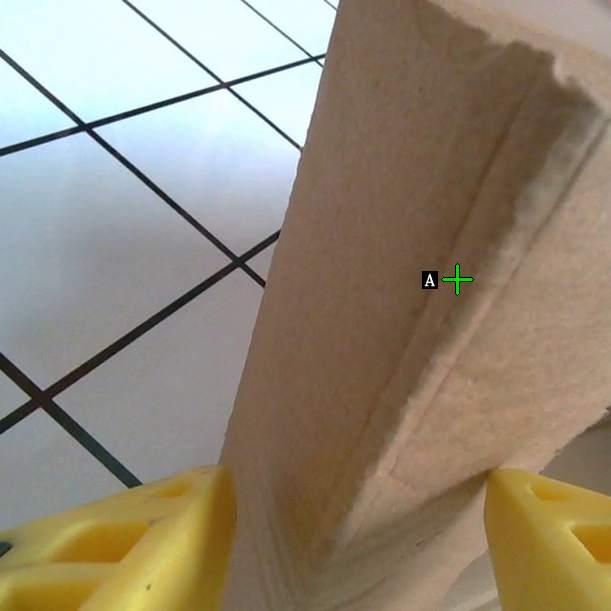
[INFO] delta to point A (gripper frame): right: 1 cm, up: 5 cm and back: 2 cm
